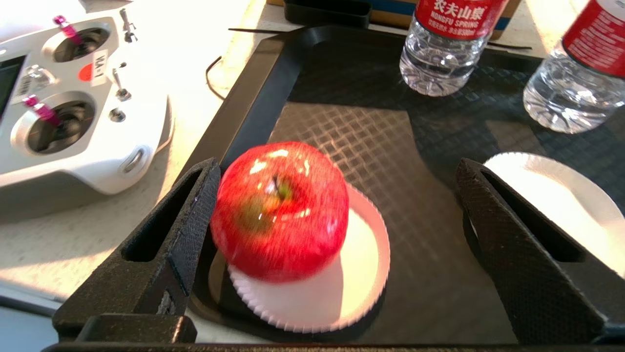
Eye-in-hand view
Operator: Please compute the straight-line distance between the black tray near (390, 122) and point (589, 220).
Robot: roughly 16.5 cm
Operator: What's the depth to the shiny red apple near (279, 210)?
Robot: roughly 15.3 cm
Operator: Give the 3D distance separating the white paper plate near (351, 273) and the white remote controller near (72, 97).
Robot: roughly 24.2 cm
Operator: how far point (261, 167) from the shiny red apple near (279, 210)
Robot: roughly 2.7 cm
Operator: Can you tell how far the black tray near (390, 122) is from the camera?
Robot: roughly 28.4 cm
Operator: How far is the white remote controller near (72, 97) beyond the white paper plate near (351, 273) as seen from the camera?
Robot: roughly 3.7 cm
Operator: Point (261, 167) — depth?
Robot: roughly 16.5 cm
